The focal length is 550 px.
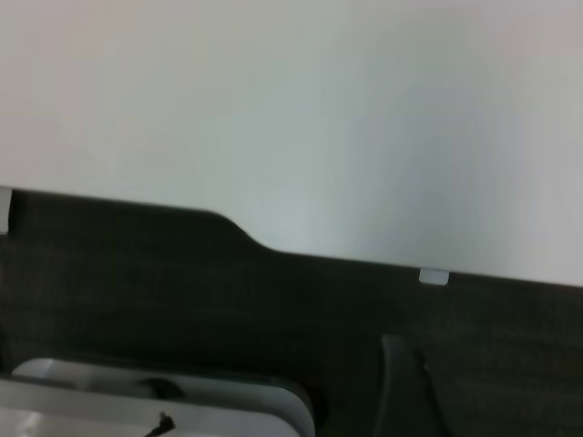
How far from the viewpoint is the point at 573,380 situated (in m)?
1.134

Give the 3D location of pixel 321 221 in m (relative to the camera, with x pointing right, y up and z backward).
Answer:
(0.027, 0.001, -0.430)

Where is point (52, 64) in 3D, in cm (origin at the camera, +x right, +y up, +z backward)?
(-18.7, 12.7, -44.6)

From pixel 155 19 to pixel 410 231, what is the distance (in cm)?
26.1

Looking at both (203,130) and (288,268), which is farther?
(288,268)

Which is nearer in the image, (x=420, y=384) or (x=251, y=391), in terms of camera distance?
(x=420, y=384)

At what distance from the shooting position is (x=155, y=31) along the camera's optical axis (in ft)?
1.453

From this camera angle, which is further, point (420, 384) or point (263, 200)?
point (263, 200)

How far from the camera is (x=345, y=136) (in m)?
0.433

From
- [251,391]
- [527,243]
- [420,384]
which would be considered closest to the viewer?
[420,384]

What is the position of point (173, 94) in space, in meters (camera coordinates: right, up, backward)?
(-0.090, 0.103, -0.441)

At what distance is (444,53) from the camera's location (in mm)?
430

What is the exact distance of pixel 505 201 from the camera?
424 millimetres

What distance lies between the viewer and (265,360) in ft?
3.793

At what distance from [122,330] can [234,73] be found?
86.8 cm

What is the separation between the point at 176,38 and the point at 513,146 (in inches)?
10.81

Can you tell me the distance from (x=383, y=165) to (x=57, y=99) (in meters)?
0.263

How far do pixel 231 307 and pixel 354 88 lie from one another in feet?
2.620

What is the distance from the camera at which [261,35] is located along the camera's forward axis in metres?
0.438

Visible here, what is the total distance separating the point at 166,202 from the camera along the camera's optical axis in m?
0.439

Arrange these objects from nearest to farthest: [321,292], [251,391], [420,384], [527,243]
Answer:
1. [420,384]
2. [527,243]
3. [251,391]
4. [321,292]

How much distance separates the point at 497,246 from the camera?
422 mm

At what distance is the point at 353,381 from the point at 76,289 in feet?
2.017
